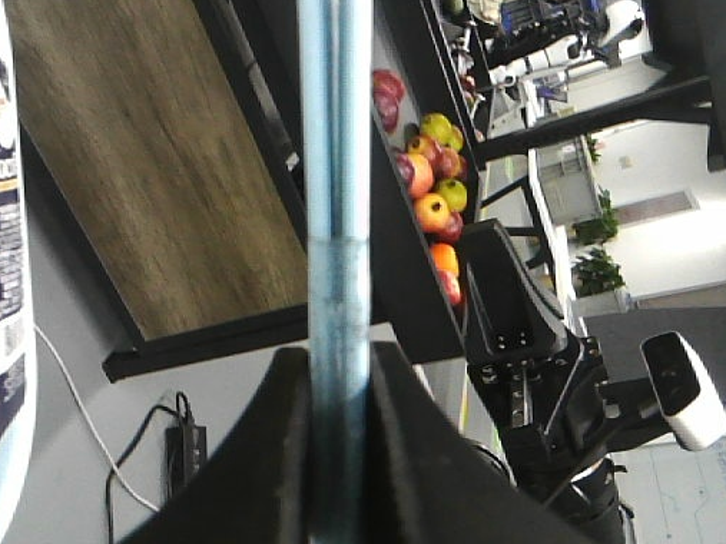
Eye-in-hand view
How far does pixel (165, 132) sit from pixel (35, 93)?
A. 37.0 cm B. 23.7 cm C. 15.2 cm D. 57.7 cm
B
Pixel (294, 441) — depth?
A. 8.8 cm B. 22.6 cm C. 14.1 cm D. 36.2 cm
A
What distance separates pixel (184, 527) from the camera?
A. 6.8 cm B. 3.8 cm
A
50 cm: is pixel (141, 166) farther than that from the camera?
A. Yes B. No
A
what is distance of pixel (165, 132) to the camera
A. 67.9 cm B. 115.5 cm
B
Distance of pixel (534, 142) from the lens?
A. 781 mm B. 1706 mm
B
